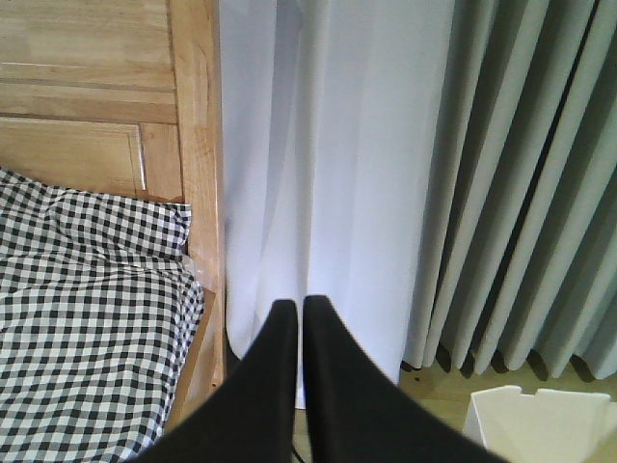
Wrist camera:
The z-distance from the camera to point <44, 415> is 58.4 cm.
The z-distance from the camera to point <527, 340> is 127.4 cm.
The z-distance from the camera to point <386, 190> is 94.2 cm.
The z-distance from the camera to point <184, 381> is 76.1 cm.
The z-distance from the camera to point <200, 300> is 90.0 cm.
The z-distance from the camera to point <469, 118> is 95.7 cm.
